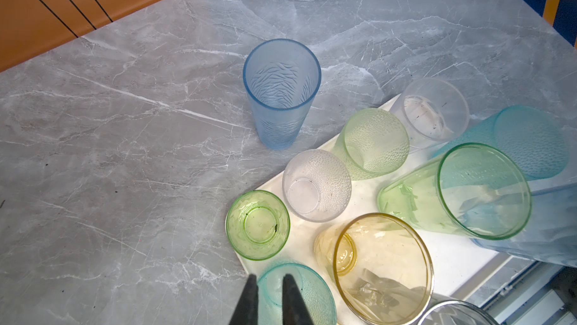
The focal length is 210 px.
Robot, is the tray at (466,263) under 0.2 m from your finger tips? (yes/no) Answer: no
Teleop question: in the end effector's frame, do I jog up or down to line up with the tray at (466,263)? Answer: down
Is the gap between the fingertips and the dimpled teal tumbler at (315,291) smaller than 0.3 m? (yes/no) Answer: yes
